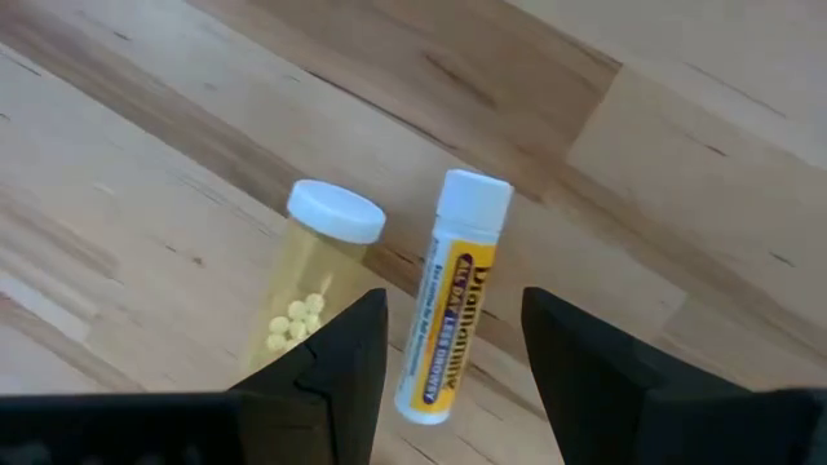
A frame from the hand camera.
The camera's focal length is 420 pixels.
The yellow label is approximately 0.01 m in width.
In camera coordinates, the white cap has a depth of 0.12 m.
